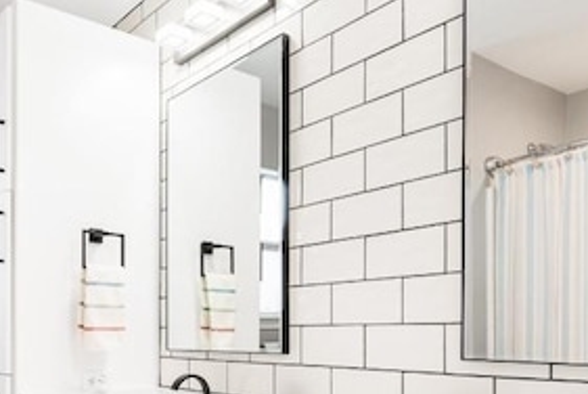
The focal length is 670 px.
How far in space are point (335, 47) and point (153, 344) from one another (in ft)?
4.30

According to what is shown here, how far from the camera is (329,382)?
1.88 m

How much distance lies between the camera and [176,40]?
260cm

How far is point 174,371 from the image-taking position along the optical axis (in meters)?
2.47

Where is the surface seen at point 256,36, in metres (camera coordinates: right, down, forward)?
(-0.14, -0.53, 2.35)

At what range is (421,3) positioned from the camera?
5.96 feet

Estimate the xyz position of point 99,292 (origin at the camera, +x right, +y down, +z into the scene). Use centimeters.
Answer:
(-71, 34, 234)

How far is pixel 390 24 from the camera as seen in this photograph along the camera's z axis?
6.17 ft

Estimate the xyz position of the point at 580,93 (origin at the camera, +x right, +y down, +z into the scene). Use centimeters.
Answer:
(56, -19, 149)

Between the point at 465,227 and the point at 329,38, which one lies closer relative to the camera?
the point at 465,227

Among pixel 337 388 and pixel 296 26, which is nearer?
pixel 337 388

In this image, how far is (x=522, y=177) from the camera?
5.11ft

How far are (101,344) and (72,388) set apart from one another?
0.64ft

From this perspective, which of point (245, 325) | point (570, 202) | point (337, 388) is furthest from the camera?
point (245, 325)

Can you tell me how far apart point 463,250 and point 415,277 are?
15cm

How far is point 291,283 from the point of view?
6.78 ft

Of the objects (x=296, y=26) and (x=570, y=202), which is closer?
(x=570, y=202)

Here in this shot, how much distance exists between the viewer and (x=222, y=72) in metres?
2.43

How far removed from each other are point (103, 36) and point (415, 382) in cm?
178

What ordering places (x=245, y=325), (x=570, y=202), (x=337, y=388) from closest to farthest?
(x=570, y=202)
(x=337, y=388)
(x=245, y=325)

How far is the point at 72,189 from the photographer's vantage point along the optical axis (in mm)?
2423

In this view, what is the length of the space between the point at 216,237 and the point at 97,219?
49cm

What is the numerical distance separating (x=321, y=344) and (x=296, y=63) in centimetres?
87
